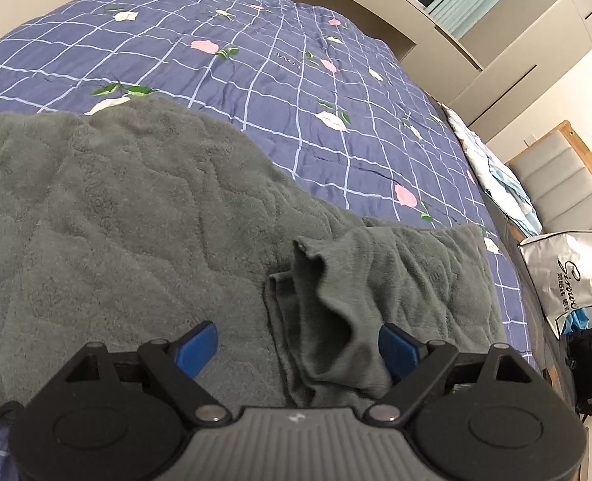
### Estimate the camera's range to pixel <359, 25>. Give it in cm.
139.9

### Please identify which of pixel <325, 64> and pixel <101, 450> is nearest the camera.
pixel <101, 450>

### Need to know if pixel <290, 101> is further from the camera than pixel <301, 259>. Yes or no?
Yes.

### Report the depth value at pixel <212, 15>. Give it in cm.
43.7

